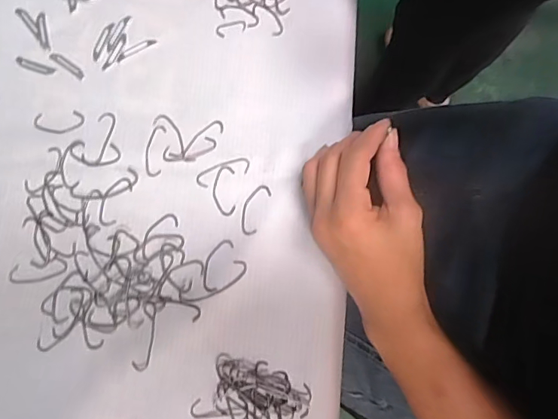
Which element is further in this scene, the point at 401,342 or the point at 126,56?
the point at 126,56

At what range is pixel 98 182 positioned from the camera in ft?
1.095

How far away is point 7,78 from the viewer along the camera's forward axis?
344mm

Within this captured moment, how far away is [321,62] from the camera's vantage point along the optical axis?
362 mm

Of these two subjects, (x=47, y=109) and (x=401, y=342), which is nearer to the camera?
(x=401, y=342)

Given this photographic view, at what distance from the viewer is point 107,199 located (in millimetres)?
332

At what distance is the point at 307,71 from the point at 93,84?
16.8 centimetres

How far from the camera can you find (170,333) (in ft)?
1.035

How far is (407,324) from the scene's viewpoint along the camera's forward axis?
0.967 feet

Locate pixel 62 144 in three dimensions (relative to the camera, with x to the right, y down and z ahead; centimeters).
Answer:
(-16.5, -5.0, 33.7)

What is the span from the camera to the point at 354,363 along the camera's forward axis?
40.6 centimetres

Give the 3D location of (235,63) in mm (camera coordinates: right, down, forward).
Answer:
(-35, -116, 359)

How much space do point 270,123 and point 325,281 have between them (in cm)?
12.6

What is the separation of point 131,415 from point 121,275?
0.312 feet

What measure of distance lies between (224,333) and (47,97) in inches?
8.90

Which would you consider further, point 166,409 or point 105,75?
point 105,75

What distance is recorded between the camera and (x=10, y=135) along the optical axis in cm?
33.6

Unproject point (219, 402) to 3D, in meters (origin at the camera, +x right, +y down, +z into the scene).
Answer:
(-0.041, 0.132, 0.310)

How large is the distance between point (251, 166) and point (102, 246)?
125 millimetres

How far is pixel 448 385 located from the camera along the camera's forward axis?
0.923 ft

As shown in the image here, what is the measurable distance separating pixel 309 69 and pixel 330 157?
97 mm
